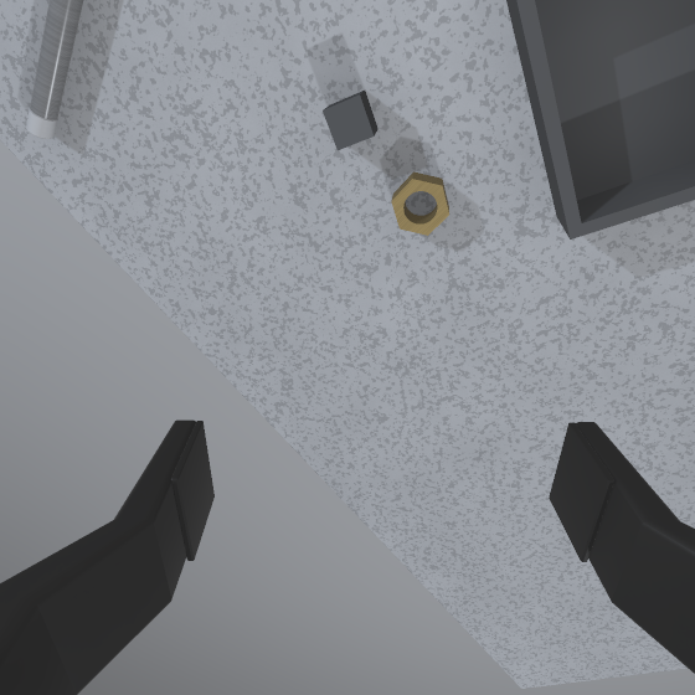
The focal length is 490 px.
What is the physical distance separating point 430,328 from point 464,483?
169 millimetres

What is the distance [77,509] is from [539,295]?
2.25 m

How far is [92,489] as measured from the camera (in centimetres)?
196.3

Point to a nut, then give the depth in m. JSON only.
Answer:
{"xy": [425, 220], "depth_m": 0.314}

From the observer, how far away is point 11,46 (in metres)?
0.30

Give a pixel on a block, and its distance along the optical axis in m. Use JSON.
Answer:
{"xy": [350, 121], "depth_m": 0.277}

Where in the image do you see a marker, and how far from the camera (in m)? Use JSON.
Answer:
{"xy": [52, 66], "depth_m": 0.294}

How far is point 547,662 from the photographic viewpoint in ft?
1.96

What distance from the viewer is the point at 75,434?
70.62 inches

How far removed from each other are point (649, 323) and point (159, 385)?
59.09 inches

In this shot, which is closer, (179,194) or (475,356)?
(179,194)

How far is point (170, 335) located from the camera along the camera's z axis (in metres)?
1.47

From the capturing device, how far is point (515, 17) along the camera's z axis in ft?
0.79

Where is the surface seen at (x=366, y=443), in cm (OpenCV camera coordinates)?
(1.7, 8.7, 44.4)

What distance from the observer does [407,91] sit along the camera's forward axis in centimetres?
28.5

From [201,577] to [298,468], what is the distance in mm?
925

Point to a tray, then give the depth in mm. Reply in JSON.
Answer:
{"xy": [611, 104], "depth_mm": 270}

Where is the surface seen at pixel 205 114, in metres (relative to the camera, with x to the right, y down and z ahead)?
(-0.090, -0.147, 0.310)

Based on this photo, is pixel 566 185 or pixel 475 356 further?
pixel 475 356

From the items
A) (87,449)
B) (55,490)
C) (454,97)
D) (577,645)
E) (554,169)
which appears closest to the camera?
(554,169)

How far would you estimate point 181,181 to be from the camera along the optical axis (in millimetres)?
336
